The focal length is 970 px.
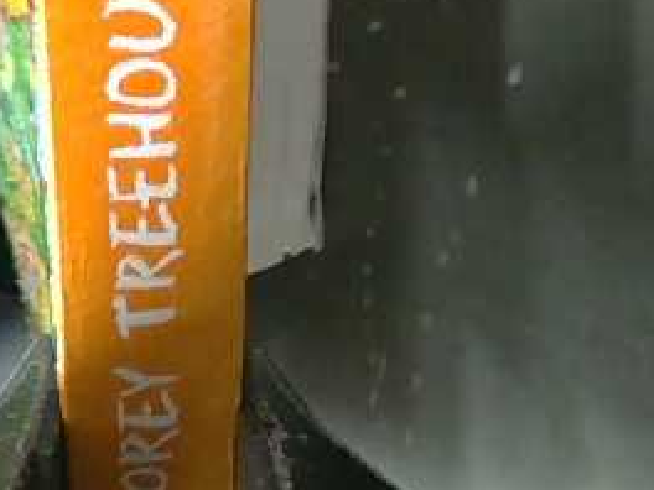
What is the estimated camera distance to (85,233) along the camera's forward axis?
3.80 inches

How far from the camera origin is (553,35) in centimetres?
12.5

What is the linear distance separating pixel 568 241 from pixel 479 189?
0.058 feet

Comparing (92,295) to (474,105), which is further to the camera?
(474,105)

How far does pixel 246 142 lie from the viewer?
0.323 ft

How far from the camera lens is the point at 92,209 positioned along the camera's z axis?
0.10 meters

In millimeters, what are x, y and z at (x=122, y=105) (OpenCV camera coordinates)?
(-20, -14, 92)

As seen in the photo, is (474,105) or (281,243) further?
(281,243)

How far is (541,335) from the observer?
0.482 ft

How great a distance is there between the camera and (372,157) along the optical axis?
0.552 ft

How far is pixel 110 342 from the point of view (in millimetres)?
103

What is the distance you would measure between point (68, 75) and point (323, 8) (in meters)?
0.08

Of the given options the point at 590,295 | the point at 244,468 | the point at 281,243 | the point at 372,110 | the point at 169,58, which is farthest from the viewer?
the point at 281,243

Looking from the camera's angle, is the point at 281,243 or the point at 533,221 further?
the point at 281,243

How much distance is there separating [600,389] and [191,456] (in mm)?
60

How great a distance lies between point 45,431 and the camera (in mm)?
103

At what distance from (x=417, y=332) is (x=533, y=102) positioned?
5.6 centimetres

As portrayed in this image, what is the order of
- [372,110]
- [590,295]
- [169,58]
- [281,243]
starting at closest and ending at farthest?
[169,58] < [590,295] < [372,110] < [281,243]

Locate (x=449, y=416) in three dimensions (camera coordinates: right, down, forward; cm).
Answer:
(2.1, 3.0, 17.6)

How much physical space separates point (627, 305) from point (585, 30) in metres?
0.04

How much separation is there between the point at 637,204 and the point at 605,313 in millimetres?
18

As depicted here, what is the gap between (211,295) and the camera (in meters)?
0.10

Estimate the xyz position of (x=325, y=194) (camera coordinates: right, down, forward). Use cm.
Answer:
(-0.1, -1.0, 18.6)
